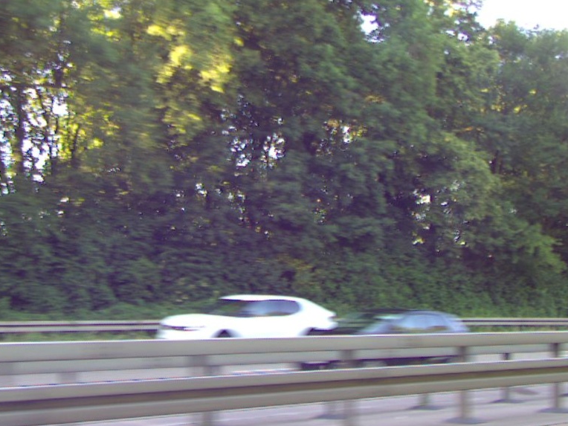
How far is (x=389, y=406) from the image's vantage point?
11152mm

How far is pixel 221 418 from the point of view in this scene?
9.59 m

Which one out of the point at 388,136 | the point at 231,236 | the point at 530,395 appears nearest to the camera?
the point at 530,395

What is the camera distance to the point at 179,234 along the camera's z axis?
93.8ft

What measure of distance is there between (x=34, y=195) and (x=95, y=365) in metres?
19.4

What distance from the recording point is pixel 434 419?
9.25m

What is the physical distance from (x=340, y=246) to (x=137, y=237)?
9.42m

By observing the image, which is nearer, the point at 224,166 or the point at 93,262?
the point at 93,262

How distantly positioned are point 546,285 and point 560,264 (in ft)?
14.3

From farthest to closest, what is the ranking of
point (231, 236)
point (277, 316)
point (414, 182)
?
point (414, 182) → point (231, 236) → point (277, 316)

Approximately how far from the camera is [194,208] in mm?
28536

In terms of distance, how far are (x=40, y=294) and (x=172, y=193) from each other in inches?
293

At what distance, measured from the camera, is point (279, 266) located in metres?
31.2

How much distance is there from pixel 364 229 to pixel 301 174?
14.3 feet

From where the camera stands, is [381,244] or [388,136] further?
[381,244]

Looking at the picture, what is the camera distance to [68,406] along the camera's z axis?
18.7 feet

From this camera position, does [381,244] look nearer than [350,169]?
No

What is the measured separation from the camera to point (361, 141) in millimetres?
31210

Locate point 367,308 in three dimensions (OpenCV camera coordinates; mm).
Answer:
(3596, 4116, 33478)

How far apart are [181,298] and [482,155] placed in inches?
871

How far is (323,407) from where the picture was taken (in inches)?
404

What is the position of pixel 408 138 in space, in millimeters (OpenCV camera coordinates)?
(5007, -2922, 32588)

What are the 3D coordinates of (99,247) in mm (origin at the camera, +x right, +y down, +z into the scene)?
(-6820, 1209, 26576)
